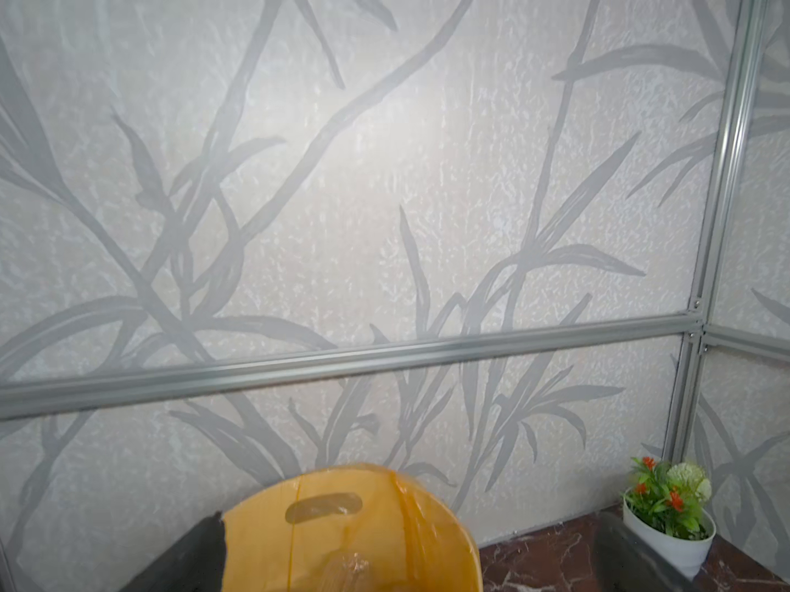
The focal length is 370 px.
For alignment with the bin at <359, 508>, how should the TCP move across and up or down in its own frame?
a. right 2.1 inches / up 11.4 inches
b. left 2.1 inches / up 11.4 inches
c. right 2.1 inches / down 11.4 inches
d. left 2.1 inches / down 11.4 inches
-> d
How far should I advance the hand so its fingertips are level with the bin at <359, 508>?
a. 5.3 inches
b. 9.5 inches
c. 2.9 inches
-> b
